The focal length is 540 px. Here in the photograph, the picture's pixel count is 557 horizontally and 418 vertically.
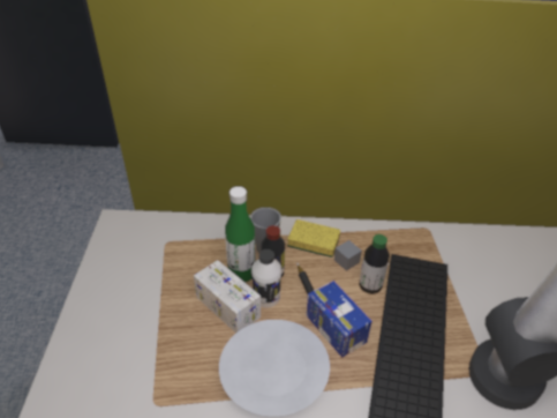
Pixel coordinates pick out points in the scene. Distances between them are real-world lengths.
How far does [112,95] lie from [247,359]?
766 millimetres

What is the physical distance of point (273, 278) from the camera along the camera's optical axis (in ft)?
3.517

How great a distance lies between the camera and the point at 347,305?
1.043m

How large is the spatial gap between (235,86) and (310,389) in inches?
29.95

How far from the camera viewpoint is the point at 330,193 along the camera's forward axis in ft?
5.201

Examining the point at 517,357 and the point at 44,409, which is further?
the point at 44,409

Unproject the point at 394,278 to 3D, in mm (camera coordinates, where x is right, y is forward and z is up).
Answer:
(254, 1168, -152)

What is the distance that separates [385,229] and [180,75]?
0.622m

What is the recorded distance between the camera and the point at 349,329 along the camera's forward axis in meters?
1.001

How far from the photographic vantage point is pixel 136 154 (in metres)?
1.522

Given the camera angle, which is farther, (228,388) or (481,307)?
(481,307)

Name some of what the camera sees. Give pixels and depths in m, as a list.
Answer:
- plate [273,367]: 1.017 m
- bottle [266,278]: 1.067 m
- box [338,319]: 1.018 m

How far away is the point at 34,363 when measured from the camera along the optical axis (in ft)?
5.626

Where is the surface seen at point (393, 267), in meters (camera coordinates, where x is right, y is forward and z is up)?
(0.258, 1.197, -0.130)

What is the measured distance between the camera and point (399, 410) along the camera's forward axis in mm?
940

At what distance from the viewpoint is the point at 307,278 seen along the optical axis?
1164 mm

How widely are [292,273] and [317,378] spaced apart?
272mm

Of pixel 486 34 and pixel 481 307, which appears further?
pixel 486 34
